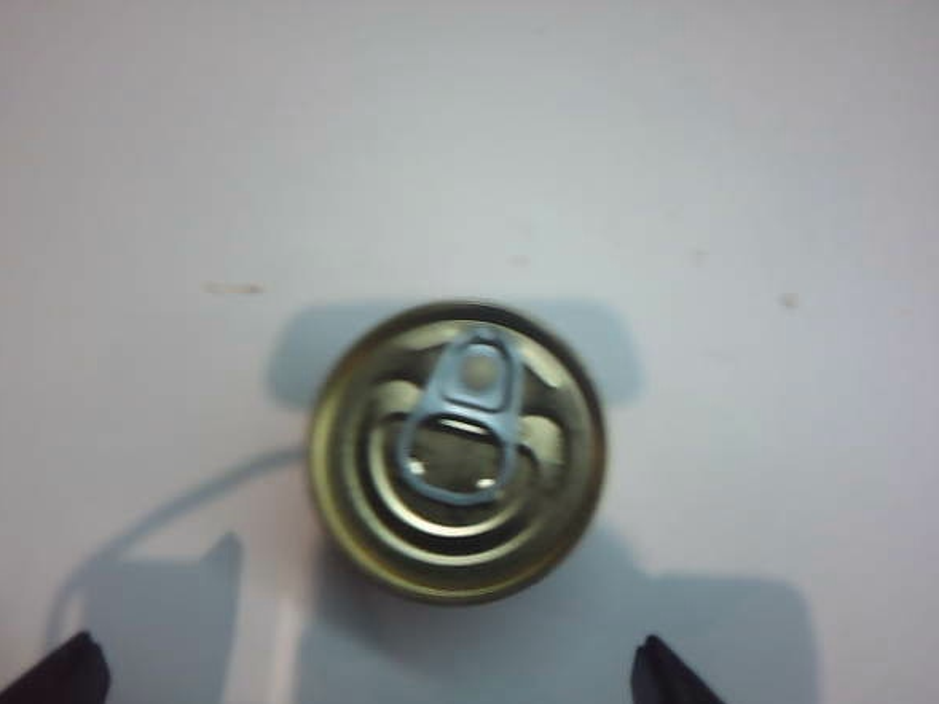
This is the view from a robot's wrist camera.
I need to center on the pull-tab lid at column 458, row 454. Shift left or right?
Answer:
Right.
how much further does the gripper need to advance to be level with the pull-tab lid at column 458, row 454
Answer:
42 mm.
